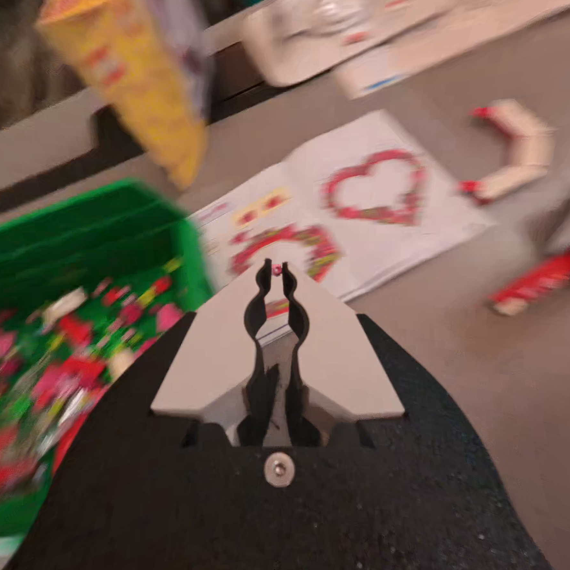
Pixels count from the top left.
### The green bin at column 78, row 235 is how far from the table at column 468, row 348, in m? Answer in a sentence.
The distance of the table at column 468, row 348 from the green bin at column 78, row 235 is about 0.331 meters.

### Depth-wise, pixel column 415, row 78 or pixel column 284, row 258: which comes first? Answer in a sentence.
Between pixel column 415, row 78 and pixel column 284, row 258, the one that comes first in depth is pixel column 284, row 258.

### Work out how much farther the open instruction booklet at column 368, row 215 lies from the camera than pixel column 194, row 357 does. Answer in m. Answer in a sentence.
From the camera, the open instruction booklet at column 368, row 215 is more distant than pixel column 194, row 357 by 0.175 meters.

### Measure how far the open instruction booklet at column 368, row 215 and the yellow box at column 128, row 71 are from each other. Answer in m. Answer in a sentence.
The distance separating the open instruction booklet at column 368, row 215 and the yellow box at column 128, row 71 is roughly 0.237 meters.

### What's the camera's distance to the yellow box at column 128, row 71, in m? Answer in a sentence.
From the lens, the yellow box at column 128, row 71 is about 0.211 meters away.

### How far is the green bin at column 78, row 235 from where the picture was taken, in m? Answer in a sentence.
The camera is separated from the green bin at column 78, row 235 by 0.215 meters.

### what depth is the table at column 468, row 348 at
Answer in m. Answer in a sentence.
The table at column 468, row 348 appears at a camera distance of 0.205 meters.

